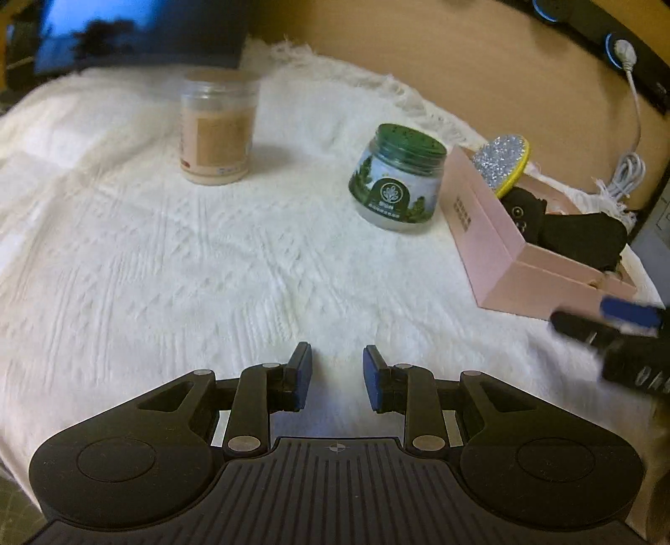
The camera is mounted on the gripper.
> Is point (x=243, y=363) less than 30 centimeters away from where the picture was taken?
yep
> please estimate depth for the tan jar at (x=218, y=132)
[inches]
~9.2 inches
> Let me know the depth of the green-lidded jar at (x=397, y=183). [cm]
~24.9 centimeters
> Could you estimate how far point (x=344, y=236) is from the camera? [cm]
~25.7 centimeters
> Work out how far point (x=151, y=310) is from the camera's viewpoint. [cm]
~16.3 centimeters
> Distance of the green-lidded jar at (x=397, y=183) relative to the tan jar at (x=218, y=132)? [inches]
~6.3 inches
